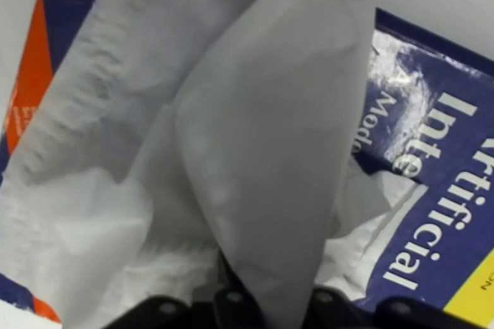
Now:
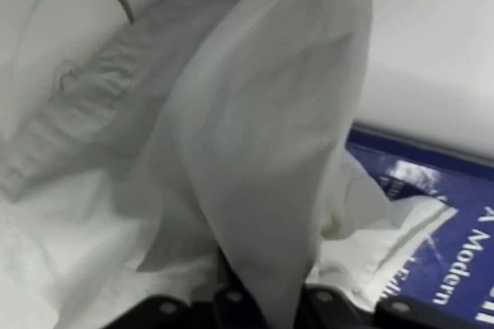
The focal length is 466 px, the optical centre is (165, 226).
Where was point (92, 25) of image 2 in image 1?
out of view
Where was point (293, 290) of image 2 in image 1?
on the gripper
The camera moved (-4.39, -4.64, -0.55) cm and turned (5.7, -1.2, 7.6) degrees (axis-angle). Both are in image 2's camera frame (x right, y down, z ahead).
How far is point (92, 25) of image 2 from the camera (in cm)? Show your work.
In image 1: out of view, so can't triangulate
Depth: about 19.8 cm
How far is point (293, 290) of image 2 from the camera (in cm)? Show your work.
In image 1: it moves with the camera, so can't triangulate
Depth: about 13.1 cm
